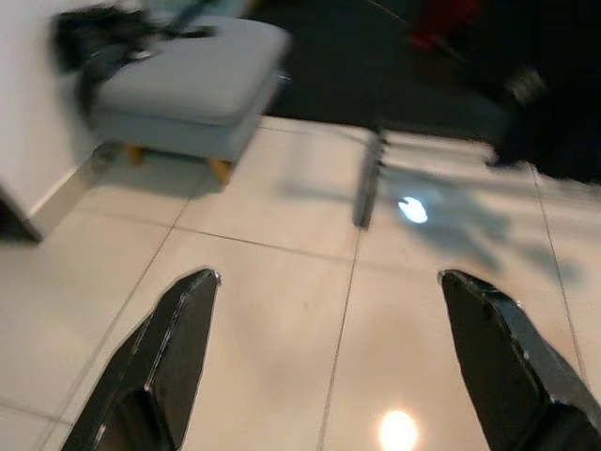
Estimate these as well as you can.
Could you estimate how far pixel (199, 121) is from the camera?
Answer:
95.2 centimeters
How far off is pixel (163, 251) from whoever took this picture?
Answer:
104.9 centimeters
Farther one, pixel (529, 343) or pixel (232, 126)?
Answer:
Pixel (232, 126)
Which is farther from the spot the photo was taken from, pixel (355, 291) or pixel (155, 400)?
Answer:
Pixel (355, 291)
